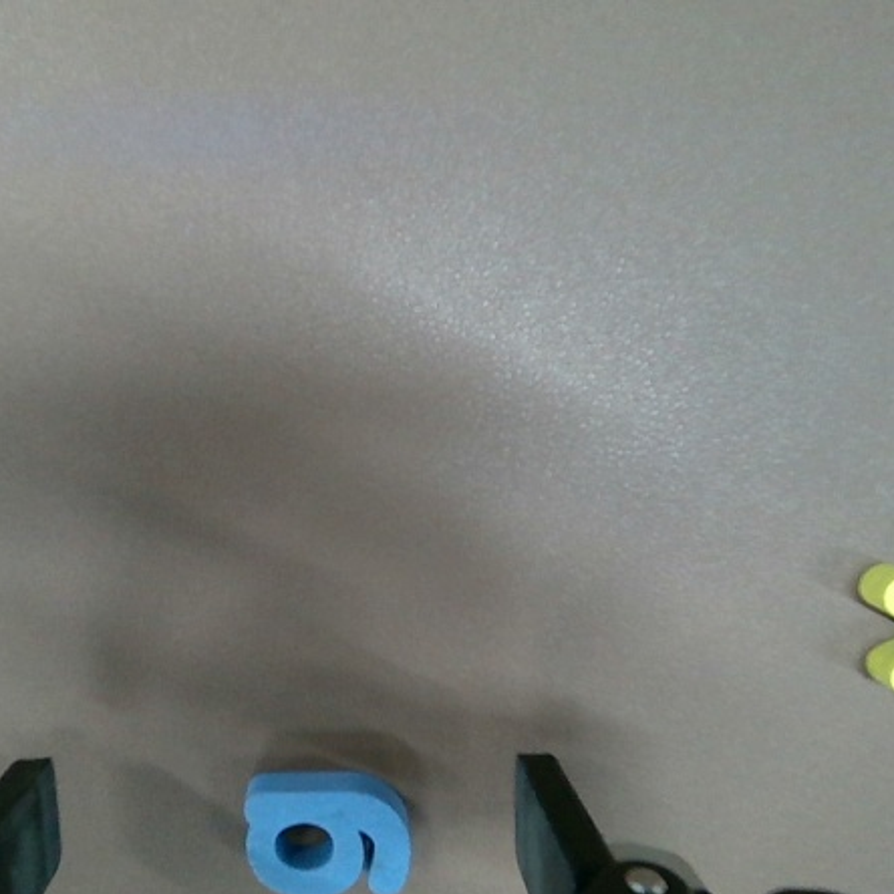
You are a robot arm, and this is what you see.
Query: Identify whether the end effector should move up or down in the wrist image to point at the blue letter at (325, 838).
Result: Down.
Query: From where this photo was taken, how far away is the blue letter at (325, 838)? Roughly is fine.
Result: 161 millimeters.
